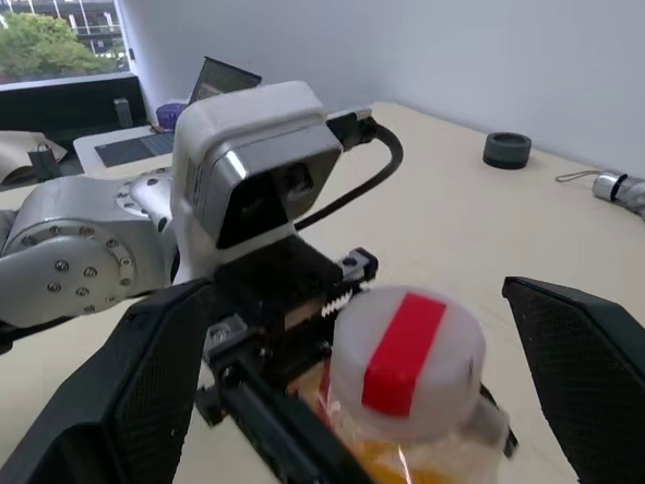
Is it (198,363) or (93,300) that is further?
(93,300)

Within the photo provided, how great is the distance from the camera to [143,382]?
6.4 cm

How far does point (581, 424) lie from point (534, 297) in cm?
2.7

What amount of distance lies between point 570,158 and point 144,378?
743mm

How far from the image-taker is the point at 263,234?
0.566ft

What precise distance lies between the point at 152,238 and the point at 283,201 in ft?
0.31

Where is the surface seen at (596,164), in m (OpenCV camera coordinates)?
(0.404, -0.114, 0.635)

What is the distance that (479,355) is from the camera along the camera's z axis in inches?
4.27

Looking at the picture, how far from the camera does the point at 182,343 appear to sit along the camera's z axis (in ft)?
0.26

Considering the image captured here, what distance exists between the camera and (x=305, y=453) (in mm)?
111

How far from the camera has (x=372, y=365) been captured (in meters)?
0.10

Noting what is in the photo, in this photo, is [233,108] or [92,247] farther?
[92,247]

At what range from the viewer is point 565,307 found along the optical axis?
8.1cm

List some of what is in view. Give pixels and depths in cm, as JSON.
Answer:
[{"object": "cap", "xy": [408, 358], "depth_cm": 10.5}]

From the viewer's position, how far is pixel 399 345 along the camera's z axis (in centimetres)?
10.8

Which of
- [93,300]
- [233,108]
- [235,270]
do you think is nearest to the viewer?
[233,108]

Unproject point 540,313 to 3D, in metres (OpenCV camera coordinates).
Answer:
(0.046, 0.015, 0.090)

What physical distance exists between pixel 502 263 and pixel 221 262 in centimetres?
35.3
